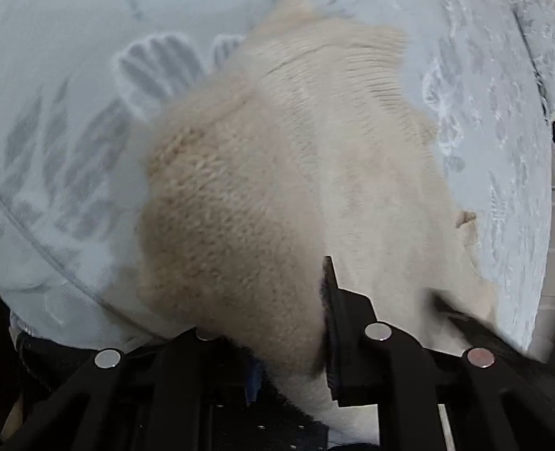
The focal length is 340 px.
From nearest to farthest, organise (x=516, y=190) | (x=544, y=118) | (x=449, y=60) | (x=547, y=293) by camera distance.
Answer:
(x=449, y=60) → (x=516, y=190) → (x=544, y=118) → (x=547, y=293)

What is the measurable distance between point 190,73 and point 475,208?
0.42m

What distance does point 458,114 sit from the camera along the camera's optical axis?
389 millimetres

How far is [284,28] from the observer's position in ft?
0.64

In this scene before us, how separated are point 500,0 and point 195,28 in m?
1.21

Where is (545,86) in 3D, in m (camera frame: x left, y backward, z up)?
(-1.239, -1.094, 0.596)

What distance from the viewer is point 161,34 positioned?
0.15 m

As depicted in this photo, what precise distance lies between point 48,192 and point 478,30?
28.79 inches

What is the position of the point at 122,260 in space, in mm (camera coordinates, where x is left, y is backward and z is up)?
(75, -151, -19)

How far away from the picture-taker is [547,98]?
112.6 centimetres

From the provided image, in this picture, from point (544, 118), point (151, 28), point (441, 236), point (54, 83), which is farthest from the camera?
point (544, 118)

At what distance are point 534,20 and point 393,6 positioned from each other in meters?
1.31

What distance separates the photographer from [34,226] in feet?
0.42

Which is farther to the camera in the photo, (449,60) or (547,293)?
(547,293)

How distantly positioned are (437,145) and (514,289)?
0.51 meters

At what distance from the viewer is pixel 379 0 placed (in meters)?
0.27

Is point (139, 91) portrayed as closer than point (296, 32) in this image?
Yes

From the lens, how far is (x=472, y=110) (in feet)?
1.40

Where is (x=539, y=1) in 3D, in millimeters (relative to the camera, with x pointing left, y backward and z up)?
(-1136, -879, 921)

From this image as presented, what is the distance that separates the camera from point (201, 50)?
166mm

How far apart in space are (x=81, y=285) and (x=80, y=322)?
0.02 metres

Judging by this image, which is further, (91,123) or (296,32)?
(296,32)

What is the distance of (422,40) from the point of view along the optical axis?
1.084 feet
